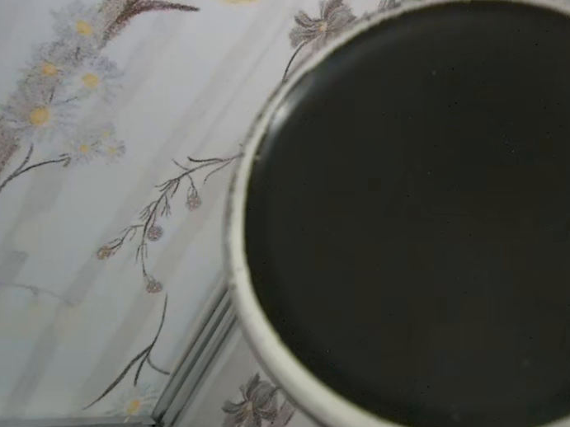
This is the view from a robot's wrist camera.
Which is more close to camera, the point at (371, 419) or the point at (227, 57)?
the point at (371, 419)

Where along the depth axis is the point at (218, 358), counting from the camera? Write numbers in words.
ninety-eight centimetres

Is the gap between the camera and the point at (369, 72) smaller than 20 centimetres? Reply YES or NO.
YES

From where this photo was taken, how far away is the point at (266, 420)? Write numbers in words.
ninety centimetres

